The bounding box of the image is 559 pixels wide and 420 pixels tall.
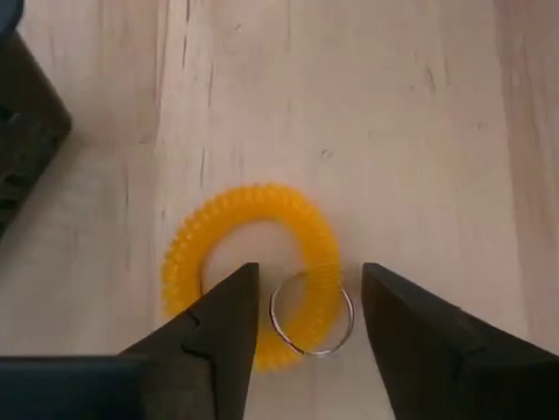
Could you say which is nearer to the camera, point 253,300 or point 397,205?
point 253,300

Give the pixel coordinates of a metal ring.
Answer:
(315, 354)

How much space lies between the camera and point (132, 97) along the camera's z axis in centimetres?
11.6

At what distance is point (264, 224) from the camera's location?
112mm

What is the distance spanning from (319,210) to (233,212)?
2.6 cm

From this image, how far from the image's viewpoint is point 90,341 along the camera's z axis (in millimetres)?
107

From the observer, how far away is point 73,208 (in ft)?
0.365

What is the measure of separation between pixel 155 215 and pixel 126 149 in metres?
0.022

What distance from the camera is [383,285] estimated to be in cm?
8.9

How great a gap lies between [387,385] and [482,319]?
4.1 cm

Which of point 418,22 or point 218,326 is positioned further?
point 418,22

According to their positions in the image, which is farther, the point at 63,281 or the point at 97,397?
the point at 63,281

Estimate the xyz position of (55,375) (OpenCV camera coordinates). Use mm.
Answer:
(-21, 15, 34)

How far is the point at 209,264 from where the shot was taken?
0.110 m

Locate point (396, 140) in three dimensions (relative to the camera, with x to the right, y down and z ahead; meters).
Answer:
(0.036, -0.021, 0.116)

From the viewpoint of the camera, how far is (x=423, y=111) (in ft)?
0.385

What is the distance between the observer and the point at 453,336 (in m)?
0.064

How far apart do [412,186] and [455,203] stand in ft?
0.046
